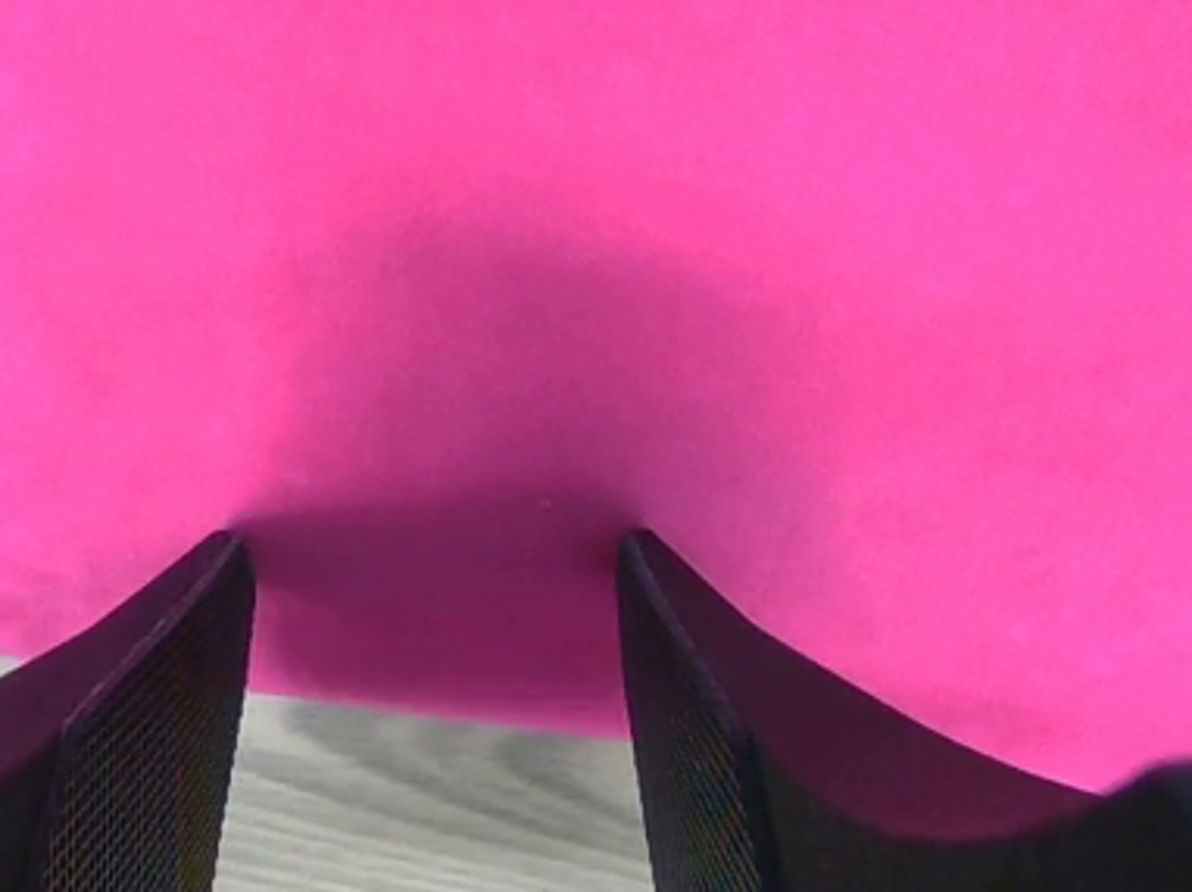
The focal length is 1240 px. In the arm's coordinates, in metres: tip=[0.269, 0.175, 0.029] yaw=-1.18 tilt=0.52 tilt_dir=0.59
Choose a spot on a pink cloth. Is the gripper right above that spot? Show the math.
Pink cloth: at (422, 113)
Going straight down, the gripper lands at: (439, 532)
Error right in the picture ≈ 0.000 m
Error up in the picture ≈ 0.052 m
Picture right, in the arm's axes = (cos(yaw), sin(yaw)) = (cos(-1.18), sin(-1.18)) = (0.381, -0.925)
Picture up, in the arm's axes = (-sin(yaw), cos(yaw)) = (0.925, 0.381)
Move = error right · picture right + error up · picture up = 0.000 · (0.381, -0.925) + 0.052 · (0.925, 0.381) = (0.048, 0.020) m
Target = tip + move = (0.269, 0.175) + (0.048, 0.020) = (0.317, 0.195) m
Distance to move = √(0.048² + 0.020²) = 0.052 m
Lined up (within 0.02 m)? 0.052 ≥ 0.02, so no
